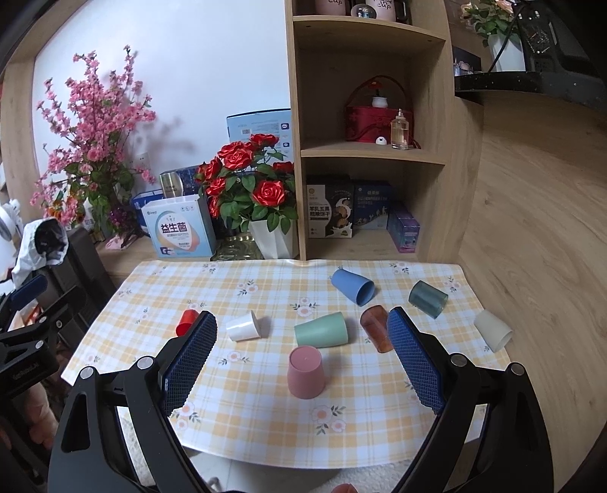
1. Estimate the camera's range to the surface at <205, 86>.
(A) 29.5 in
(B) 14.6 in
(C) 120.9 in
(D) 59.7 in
(A) 29.5 in
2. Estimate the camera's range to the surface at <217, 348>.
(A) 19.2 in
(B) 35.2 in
(A) 19.2 in
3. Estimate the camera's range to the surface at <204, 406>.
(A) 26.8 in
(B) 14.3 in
(B) 14.3 in
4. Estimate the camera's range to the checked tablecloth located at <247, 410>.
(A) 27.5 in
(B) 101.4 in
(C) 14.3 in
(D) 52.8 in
(C) 14.3 in
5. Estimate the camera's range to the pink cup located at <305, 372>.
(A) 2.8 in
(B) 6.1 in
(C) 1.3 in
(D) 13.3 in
(D) 13.3 in
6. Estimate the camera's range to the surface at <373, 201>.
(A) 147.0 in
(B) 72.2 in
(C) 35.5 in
(C) 35.5 in
